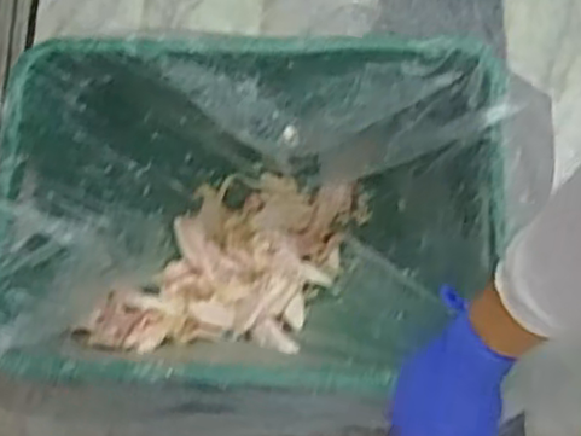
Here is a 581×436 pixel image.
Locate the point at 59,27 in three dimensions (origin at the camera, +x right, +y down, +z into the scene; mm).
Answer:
(-388, -321, 1387)

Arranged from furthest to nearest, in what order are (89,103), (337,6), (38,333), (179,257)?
(337,6) > (179,257) > (89,103) > (38,333)

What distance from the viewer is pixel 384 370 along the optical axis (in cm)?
78.0

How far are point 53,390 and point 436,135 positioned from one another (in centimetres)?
46.2

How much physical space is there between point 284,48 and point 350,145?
0.499 ft

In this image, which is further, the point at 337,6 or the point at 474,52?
the point at 337,6

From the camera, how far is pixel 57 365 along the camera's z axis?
0.782m

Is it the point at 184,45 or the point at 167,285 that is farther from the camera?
the point at 167,285

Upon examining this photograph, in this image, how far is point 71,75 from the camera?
0.898m

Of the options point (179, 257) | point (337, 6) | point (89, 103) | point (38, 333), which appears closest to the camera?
point (38, 333)

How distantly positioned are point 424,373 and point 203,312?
458 millimetres

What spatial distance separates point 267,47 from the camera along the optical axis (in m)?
0.867

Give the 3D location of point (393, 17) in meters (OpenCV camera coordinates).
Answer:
(0.170, -0.333, 1.401)

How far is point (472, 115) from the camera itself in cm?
84.6

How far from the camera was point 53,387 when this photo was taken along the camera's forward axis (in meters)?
0.805

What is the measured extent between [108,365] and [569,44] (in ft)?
3.104

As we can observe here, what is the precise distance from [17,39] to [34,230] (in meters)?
0.648

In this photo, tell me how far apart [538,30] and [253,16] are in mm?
464

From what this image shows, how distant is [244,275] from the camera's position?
101.7cm

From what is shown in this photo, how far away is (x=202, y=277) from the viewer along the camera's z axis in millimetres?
1011

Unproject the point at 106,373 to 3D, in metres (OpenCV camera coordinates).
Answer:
(-0.172, 0.146, 0.781)

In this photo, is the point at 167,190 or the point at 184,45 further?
the point at 167,190

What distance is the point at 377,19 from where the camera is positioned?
4.586 ft
